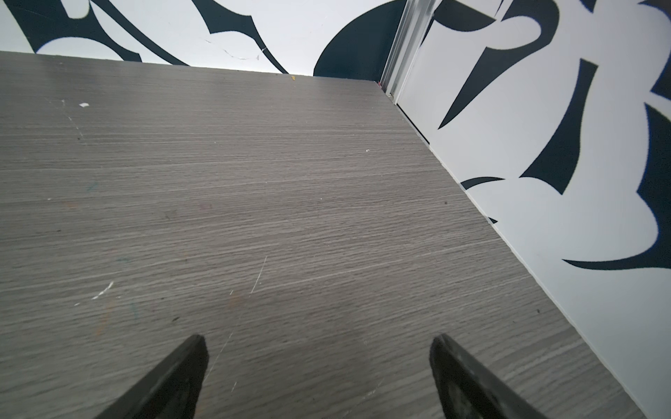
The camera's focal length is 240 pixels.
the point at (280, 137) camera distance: 0.279 m.
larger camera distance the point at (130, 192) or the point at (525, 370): The point at (130, 192).
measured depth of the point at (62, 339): 0.128 m.
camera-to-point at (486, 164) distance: 0.314 m.
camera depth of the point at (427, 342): 0.163 m.
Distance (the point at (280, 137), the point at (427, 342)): 0.238 m.
